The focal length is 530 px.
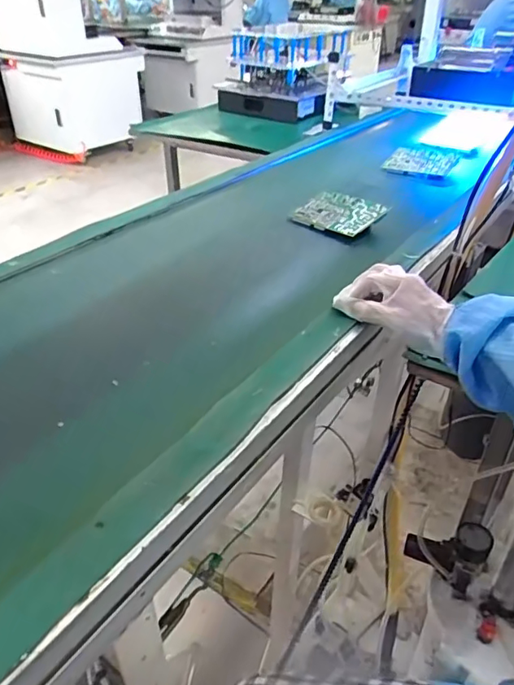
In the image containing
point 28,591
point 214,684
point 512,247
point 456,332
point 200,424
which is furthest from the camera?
point 214,684

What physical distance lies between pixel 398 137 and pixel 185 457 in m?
1.171

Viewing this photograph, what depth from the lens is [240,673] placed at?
1142mm

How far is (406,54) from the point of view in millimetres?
1589

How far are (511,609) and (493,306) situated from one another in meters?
0.388

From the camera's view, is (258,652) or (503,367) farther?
(258,652)

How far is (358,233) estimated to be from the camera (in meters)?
0.788

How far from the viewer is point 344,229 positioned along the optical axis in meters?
0.793

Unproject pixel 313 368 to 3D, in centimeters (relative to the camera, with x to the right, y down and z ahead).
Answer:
(5.5, 2.6, 51.4)

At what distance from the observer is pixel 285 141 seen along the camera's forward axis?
1.478 metres

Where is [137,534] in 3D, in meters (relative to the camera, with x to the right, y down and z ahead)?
(-0.082, 0.132, 0.364)

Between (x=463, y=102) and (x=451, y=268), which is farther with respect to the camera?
(x=463, y=102)

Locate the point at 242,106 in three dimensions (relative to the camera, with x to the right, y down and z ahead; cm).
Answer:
(-4.5, -74.6, 166.3)

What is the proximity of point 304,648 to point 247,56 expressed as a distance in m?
1.616

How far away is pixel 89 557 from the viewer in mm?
349

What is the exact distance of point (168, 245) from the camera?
0.759 m

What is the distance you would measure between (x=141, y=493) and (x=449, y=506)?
1.137 meters

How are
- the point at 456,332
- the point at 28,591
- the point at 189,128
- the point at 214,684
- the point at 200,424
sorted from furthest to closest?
the point at 189,128
the point at 214,684
the point at 456,332
the point at 200,424
the point at 28,591

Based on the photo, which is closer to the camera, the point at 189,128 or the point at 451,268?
the point at 451,268

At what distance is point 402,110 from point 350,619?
112.8 cm

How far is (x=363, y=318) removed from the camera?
57.7cm

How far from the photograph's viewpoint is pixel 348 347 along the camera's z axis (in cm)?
55.7

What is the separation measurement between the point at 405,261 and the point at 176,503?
0.479 m
